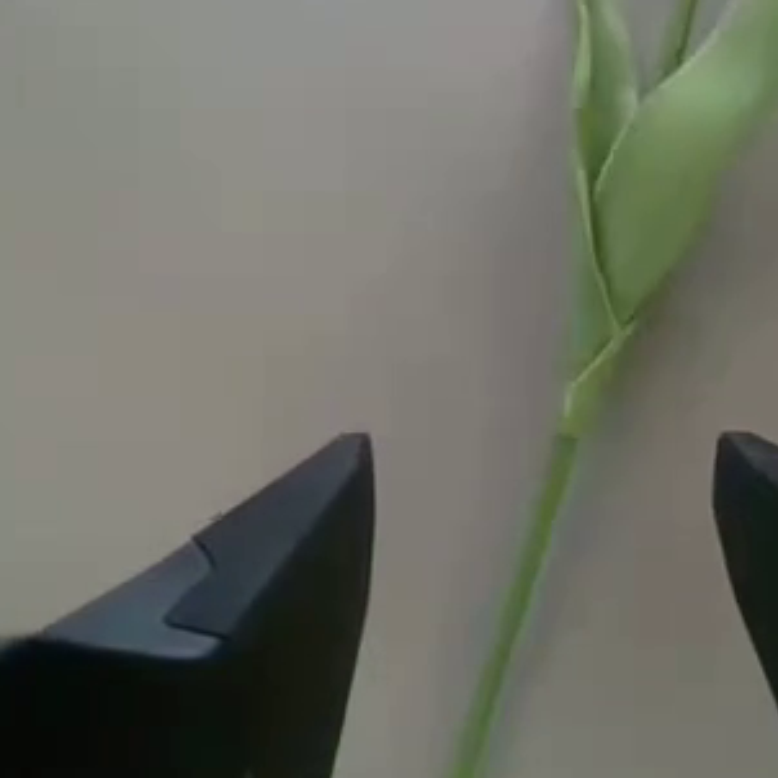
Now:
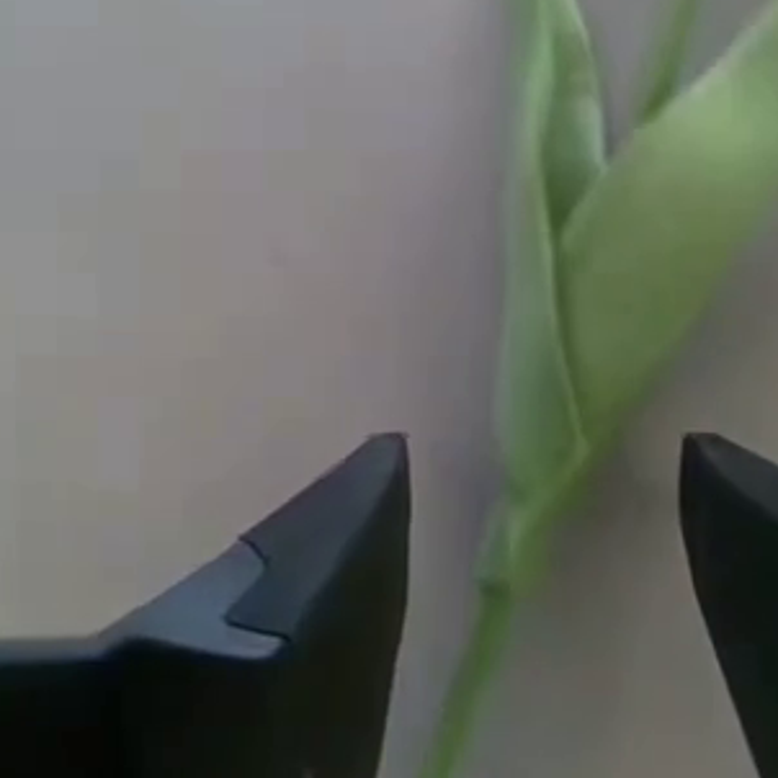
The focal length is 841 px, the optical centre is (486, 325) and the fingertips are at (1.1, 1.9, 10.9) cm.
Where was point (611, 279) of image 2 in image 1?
[631, 207]
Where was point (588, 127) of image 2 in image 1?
[624, 107]
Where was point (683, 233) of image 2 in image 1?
[686, 167]
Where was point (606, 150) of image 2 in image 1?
[633, 119]
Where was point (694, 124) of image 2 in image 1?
[686, 85]
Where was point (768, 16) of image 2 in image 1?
out of view
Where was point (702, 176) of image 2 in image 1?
[693, 127]
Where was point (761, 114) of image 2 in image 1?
[736, 73]
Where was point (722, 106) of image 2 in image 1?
[707, 68]
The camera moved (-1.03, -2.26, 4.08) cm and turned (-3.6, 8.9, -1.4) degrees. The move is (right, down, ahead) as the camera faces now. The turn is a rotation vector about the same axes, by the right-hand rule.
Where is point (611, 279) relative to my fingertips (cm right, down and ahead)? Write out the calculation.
Same point in image 1: (631, 207)
Lens distortion: small
Corrected for the turn = (631, 207) rotated by (3.6, -8.9, 1.4) degrees = (503, 157)
Shift in y = 157 - 279 = -122 px
Pixels from centre = 157 - 325 = -168 px
Depth = (focal length × move down - pixels from centre × move ahead) / shift = (841 × (-2.26) - (-168) × 4.08) / (-122) = (-1900.66 - (-685.44)) / (-122) = -1215.22 / (-122) = 10.0 cm
Right of the camera = (x - centre x) × depth / focal length = (611 - 486) × 10.0 / 841 = 1.5 cm
Down from the camera = (y - centre y) × depth / focal length = (279 - 325) × 10.0 / 841 = -0.5 cm
Offset = (right, down, depth) - fingertips = (1.5, -0.5, 10.0) - (1.1, 1.9, 10.9) = (0.4, -2.4, -0.9) cm
Between the fingers? no
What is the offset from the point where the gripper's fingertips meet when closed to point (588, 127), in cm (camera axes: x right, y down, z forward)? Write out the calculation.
Same point in image 1: (624, 107)
Lens distortion: small
Corrected for the turn = (624, 107) rotated by (3.6, -8.9, 1.4) degrees = (499, 55)
Shift in x = 499 - 588 = -89 px
Pixels from centre = 499 - 486 = 13 px
Depth = (focal length × move right - pixels from centre × move ahead) / shift = (841 × (-1.03) - 13 × 4.08) / (-89) = (-866.23 - 53.04) / (-89) = -919.27 / (-89) = 10.3 cm
Right of the camera = (x - centre x) × depth / focal length = (588 - 486) × 10.3 / 841 = 1.2 cm
Down from the camera = (y - centre y) × depth / focal length = (127 - 325) × 10.3 / 841 = -2.4 cm
Offset = (right, down, depth) - fingertips = (1.2, -2.4, 10.3) - (1.1, 1.9, 10.9) = (0.1, -4.3, -0.6) cm
Between the fingers? no
